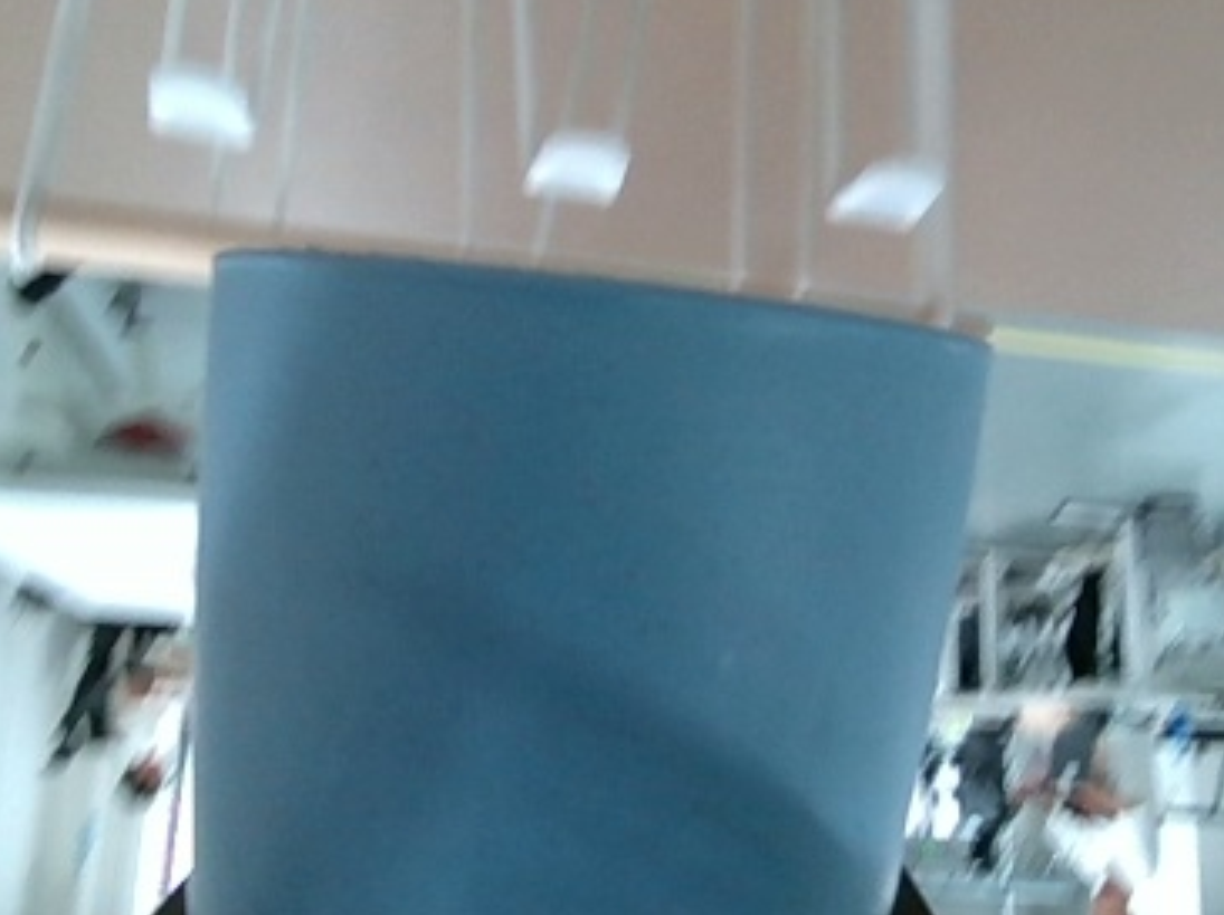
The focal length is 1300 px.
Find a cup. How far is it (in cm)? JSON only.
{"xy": [575, 739], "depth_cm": 9.6}
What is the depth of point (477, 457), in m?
0.10
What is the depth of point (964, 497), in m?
0.11
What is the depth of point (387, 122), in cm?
59.8
